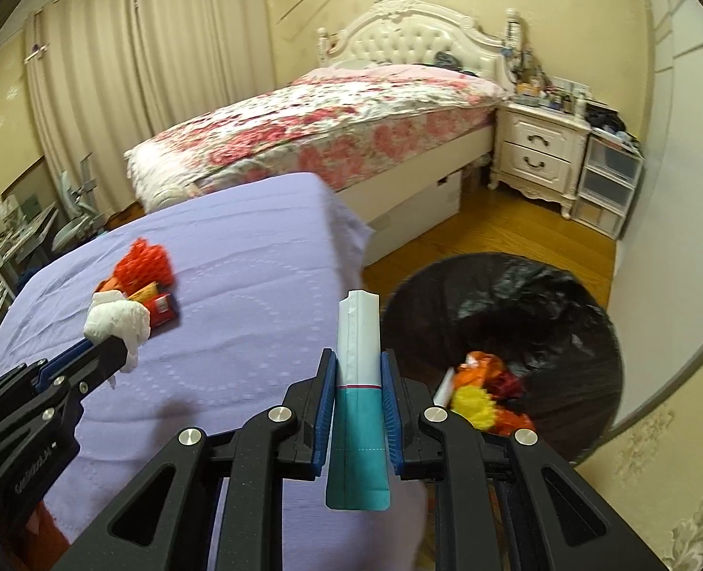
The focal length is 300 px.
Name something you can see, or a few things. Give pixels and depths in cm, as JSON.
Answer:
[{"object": "black-lined bin", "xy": [526, 303], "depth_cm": 30.8}, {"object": "nightstand", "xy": [538, 150], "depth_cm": 121.4}]

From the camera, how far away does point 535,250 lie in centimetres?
116.2

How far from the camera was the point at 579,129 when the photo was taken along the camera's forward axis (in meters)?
0.980

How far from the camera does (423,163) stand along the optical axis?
106.6 centimetres

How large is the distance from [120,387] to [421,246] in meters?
1.221

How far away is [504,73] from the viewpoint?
4.327 ft

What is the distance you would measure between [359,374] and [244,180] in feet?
2.045

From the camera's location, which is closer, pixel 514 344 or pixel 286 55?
pixel 514 344

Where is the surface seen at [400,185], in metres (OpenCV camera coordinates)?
(0.178, -0.365, 1.031)

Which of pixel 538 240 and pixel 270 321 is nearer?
pixel 270 321

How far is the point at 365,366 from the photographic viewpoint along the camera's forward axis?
11.3 centimetres

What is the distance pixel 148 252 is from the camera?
229 millimetres

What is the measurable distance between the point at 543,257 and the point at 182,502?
1.417m

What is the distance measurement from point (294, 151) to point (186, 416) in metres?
0.663

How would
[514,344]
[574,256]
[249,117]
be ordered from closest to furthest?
[514,344] < [249,117] < [574,256]

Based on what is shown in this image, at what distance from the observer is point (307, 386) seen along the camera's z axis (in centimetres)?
9.2

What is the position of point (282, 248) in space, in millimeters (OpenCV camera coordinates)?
(-65, -34, 270)

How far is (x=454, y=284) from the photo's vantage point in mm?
343
